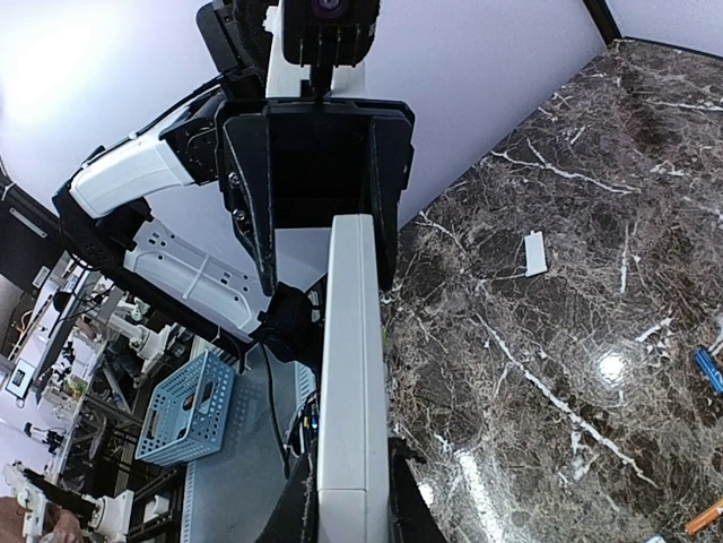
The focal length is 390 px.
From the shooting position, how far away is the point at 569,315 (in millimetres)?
347

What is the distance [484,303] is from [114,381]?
11.911 feet

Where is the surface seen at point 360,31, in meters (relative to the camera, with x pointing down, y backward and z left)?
(-0.100, -0.140, -0.004)

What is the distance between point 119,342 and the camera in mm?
3009

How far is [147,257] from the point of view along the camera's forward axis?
1.377 ft

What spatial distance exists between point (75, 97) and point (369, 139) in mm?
614

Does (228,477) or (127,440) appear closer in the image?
(228,477)

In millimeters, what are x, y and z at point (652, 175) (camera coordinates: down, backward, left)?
(-110, -341, -346)

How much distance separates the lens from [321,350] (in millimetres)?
546

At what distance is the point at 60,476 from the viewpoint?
6.799 feet

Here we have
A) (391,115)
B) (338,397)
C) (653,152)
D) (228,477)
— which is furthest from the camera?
(228,477)

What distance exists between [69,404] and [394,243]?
330.8 cm

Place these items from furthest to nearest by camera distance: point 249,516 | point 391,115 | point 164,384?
point 164,384 > point 249,516 > point 391,115

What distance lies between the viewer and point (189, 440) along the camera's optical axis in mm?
633

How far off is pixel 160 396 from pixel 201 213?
51.1 centimetres

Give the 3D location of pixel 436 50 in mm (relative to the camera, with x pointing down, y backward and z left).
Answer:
(-354, -540, -137)

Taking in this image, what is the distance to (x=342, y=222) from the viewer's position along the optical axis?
0.139 meters

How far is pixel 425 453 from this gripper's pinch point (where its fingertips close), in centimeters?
32.7

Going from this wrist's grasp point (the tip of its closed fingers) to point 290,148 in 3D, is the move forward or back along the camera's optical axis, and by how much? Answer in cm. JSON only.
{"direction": "forward", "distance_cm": 8.7}

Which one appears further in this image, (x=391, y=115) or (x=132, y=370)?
(x=132, y=370)

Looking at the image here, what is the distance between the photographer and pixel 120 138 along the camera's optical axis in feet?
1.789

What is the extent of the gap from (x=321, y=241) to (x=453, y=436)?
0.454m

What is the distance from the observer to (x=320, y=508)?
0.216 feet

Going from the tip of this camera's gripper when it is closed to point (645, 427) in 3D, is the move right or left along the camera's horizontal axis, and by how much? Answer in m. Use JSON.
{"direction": "right", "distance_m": 0.238}

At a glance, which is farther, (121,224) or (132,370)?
(132,370)

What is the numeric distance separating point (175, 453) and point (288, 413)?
1.037ft

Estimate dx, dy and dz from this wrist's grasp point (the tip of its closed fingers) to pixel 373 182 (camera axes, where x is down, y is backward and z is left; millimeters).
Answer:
(-89, -62, -9)
